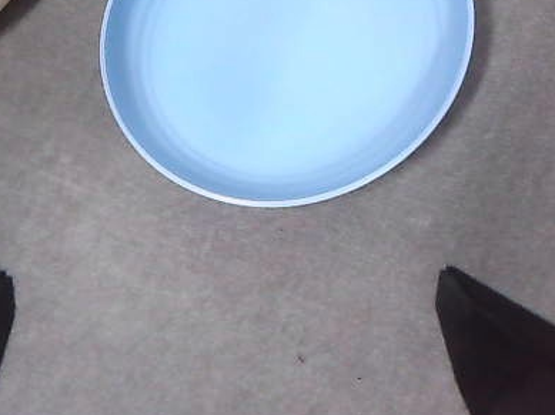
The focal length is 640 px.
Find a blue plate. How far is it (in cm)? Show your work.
Location: (288, 23)
Edges: (102, 36), (471, 36)
Size in the image = 471 - 102 = 369 px
Actual size ≈ 19.8 cm
Distance = focal length × actual size / size in the image = 640 × 19.8 / 369 = 34.3 cm
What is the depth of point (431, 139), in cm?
33.5
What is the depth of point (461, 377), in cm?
11.2
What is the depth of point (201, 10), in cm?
37.9
